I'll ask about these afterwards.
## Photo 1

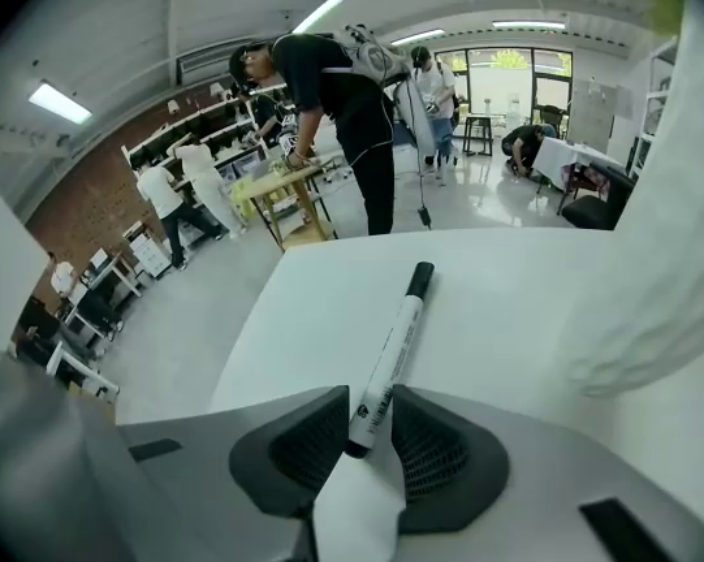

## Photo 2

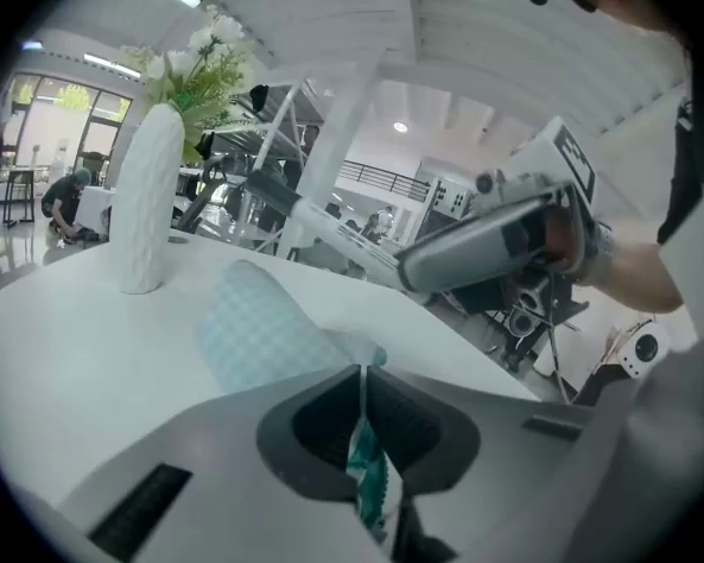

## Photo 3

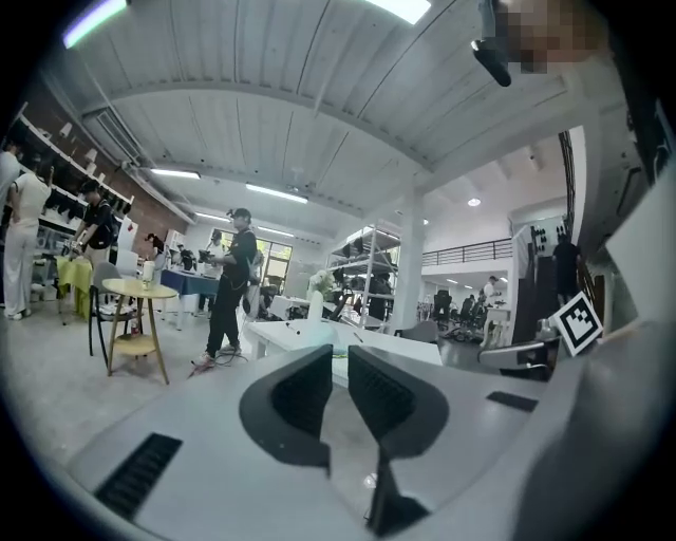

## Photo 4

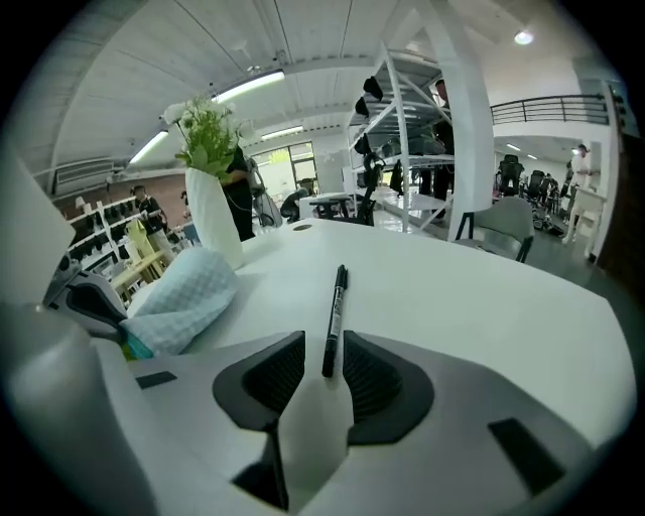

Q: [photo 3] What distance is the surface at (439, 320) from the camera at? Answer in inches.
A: 162.9 inches
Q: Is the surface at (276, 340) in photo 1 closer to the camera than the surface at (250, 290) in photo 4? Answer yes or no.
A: yes
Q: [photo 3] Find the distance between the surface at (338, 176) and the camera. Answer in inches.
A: 102.3 inches
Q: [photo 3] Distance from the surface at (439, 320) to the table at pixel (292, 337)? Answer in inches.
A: 190.8 inches
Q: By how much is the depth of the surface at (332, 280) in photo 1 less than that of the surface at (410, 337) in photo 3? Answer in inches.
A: 62.2 inches
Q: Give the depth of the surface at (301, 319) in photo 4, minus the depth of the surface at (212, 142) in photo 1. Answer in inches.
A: -89.7 inches
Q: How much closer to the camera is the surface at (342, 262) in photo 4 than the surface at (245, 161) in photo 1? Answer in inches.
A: 102.8 inches
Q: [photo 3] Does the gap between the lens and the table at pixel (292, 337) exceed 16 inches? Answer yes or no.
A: yes
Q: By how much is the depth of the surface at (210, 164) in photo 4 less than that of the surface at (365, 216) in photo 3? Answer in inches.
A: 131.7 inches
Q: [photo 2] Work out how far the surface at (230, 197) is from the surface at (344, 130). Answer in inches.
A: 43.8 inches
